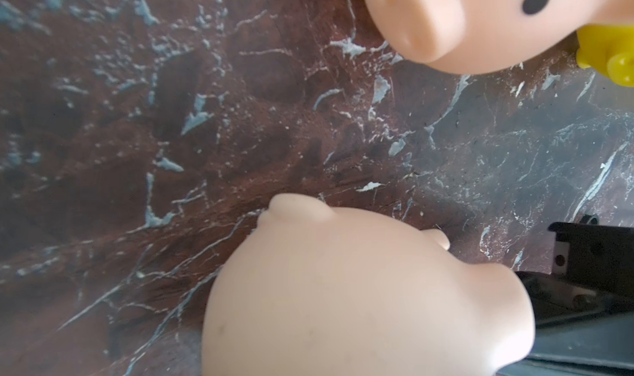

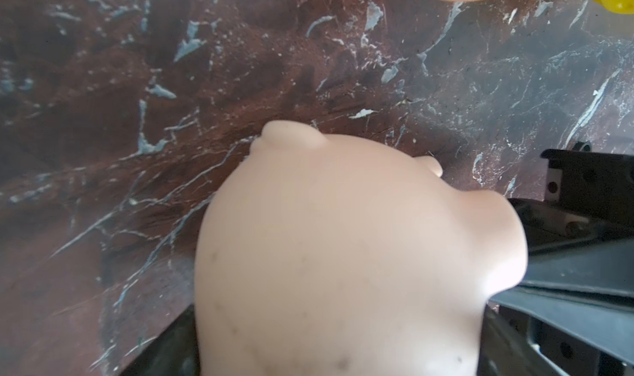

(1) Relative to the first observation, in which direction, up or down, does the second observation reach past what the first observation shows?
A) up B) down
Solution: B
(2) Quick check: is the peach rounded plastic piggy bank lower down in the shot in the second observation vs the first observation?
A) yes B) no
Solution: B
